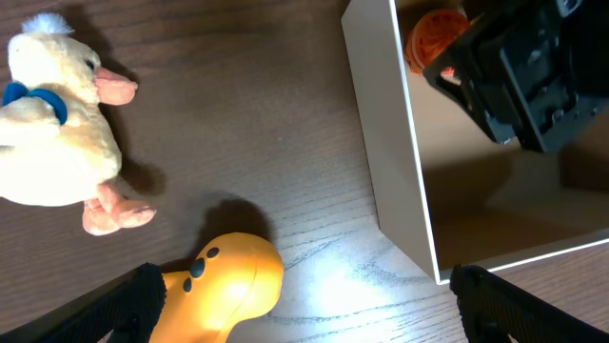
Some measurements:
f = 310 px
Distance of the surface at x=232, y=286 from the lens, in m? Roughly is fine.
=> 0.20 meters.
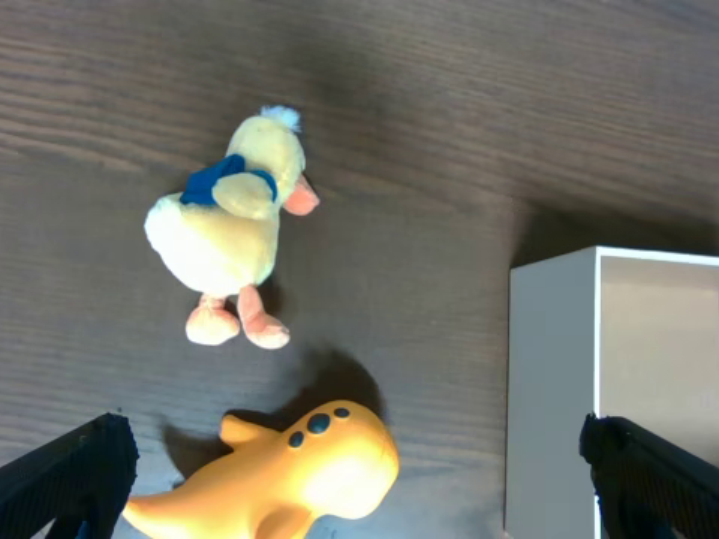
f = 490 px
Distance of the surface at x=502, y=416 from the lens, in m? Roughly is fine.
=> 0.35 meters.
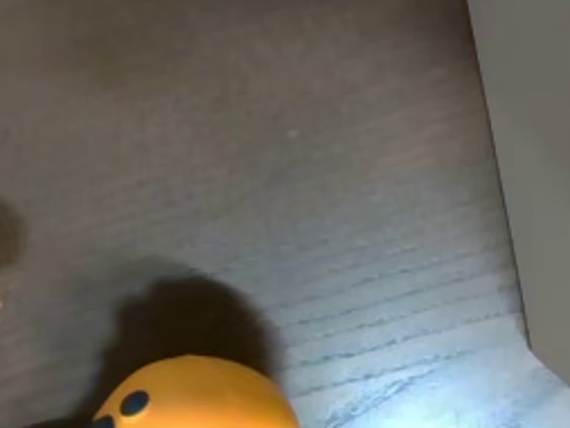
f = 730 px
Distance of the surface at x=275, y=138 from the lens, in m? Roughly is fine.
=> 0.26 meters.
